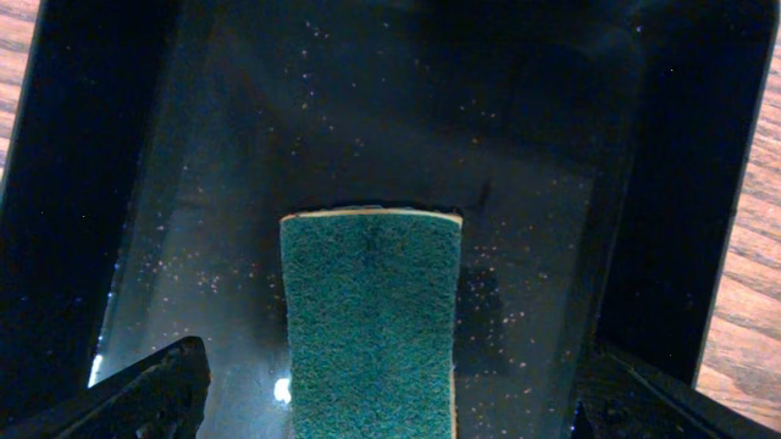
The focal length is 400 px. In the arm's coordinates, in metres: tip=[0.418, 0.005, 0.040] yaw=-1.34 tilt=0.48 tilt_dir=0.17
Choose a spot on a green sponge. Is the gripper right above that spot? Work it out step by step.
Green sponge: at (370, 321)
Spot straight below the gripper: (386, 326)
Gap right in the image ≈ -0.005 m
Gap up in the image ≈ 0.002 m
Image right, in the arm's axes = (cos(yaw), sin(yaw)) = (cos(-1.34), sin(-1.34)) = (0.229, -0.973)
Image up, in the arm's axes = (-sin(yaw), cos(yaw)) = (0.973, 0.229)
Move = gap right × image right + gap up × image up = -0.005 × (0.229, -0.973) + 0.002 × (0.973, 0.229) = (0.001, 0.005) m
Target = tip + move = (0.418, 0.005) + (0.001, 0.005) = (0.419, 0.010) m
Distance to move = √(0.001² + 0.005²) = 0.005 m
Lined up (within 0.02 m)? 0.005 < 0.02, so yes
